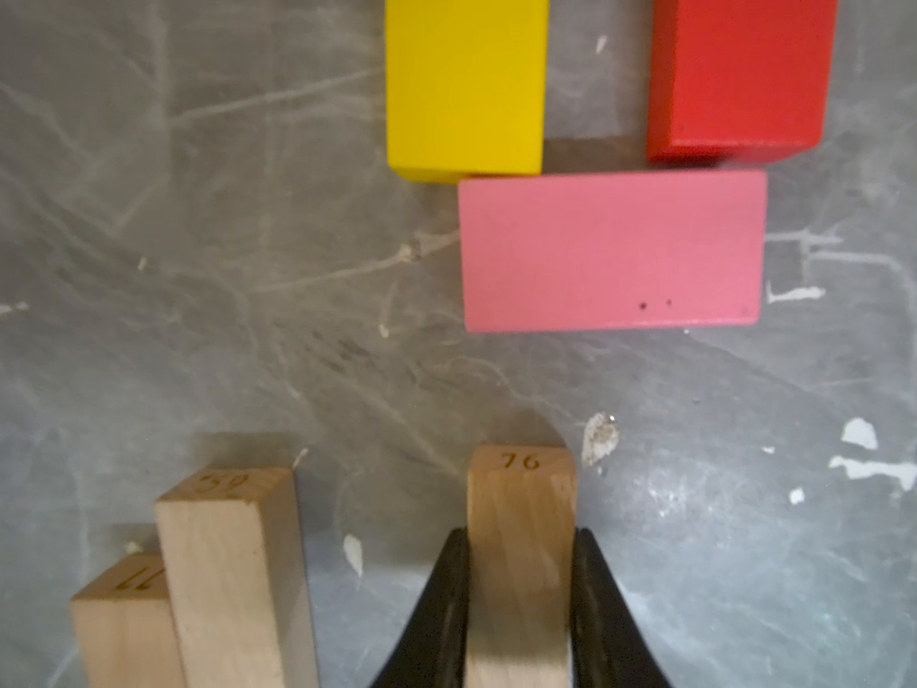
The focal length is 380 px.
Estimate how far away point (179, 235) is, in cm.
9.1
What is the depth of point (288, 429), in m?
0.098
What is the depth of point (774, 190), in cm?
8.8
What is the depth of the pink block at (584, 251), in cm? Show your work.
Real span ~ 5.9 cm
Edges: (462, 256), (763, 246)
Apparent span = sqrt((763 - 462)**2 + (256 - 246)**2) = 301 px
Depth = focal length * real span / apparent span = 380 * 5.9 / 301 = 7.4 cm
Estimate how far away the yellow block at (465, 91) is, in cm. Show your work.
Real span ~ 3.0 cm
Edges: (386, 91), (544, 91)
Apparent span = 544 - 386 = 158 px
Depth = focal length * real span / apparent span = 380 * 3.0 / 158 = 7.2 cm
